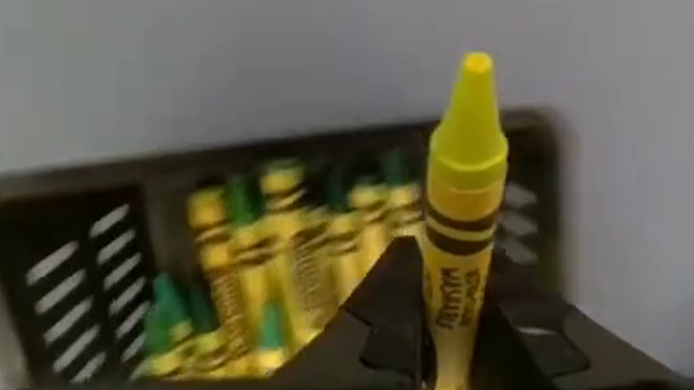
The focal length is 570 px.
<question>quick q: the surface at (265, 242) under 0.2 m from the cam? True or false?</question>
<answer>True</answer>
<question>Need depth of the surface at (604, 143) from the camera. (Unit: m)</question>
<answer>That's 0.165 m.</answer>
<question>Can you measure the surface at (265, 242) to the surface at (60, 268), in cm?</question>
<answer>approx 4.8 cm</answer>
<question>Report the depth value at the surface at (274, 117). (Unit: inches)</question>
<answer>The depth is 6.2 in.</answer>
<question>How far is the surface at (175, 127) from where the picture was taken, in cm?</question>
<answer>Roughly 15.6 cm from the viewpoint.</answer>
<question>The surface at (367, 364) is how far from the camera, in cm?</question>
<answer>The camera is 6.1 cm from the surface at (367, 364).</answer>
